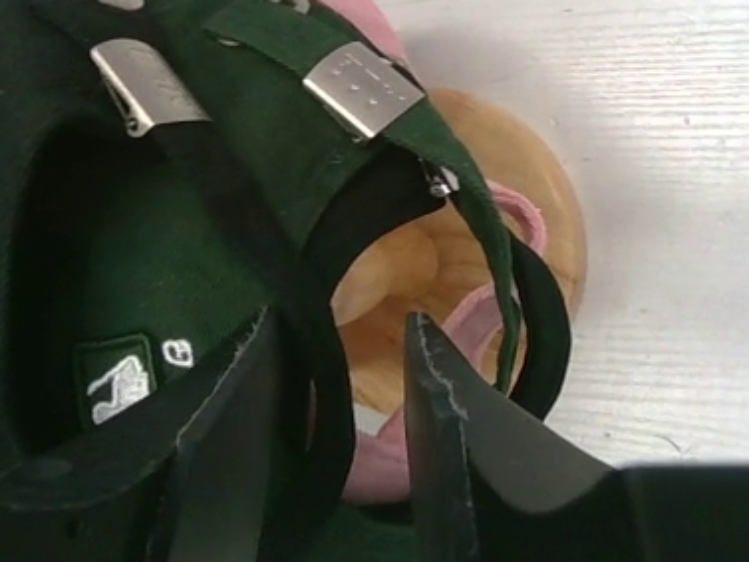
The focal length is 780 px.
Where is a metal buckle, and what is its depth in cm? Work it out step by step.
Pixel: (362, 88)
Edges: (329, 54), (393, 120)
Span in the image = √((393 - 329)² + (120 - 54)²) = 92 px
True span ≈ 2.1 cm
Depth = focal length · true span / span in the image = 780 · 2.1 / 92 = 17.8 cm
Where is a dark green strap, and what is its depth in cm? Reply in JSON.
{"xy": [291, 38], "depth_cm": 17.0}
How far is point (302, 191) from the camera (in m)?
0.156
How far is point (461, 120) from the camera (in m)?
0.343
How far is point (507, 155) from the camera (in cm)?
33.3
